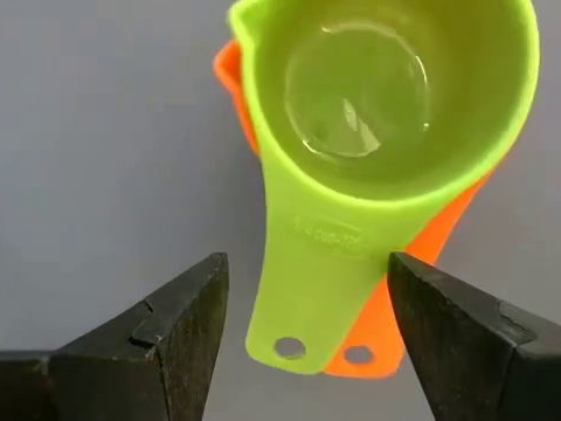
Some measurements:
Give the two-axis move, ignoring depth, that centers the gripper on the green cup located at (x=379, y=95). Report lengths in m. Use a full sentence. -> For the TCP to aim directly at the green cup located at (x=379, y=95), the required in-plane correction is 0.025 m right and 0.046 m up.
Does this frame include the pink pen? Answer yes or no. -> No.
